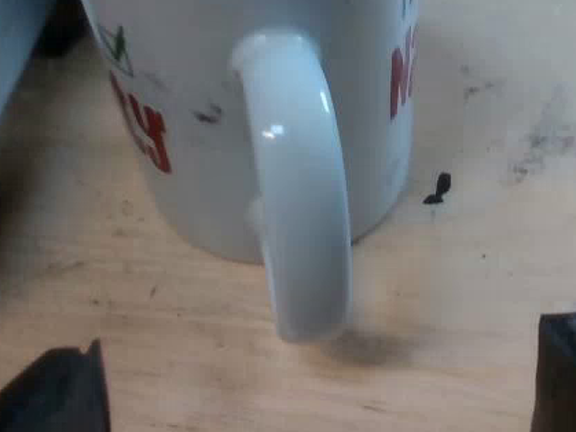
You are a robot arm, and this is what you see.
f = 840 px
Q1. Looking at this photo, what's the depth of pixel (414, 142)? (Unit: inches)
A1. 10.4 inches

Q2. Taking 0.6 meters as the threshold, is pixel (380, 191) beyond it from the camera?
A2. no

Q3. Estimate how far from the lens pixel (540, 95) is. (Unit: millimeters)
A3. 274 millimeters

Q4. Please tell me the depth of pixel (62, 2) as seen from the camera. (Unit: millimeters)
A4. 308 millimeters

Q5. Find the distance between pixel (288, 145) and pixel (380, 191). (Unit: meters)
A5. 0.080 meters

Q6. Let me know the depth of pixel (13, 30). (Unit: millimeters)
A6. 260 millimeters

